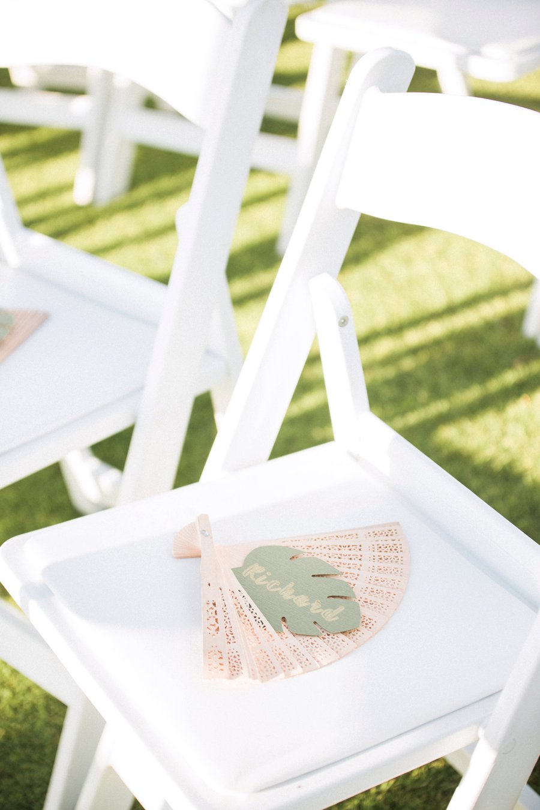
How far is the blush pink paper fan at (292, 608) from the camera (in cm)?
192.6
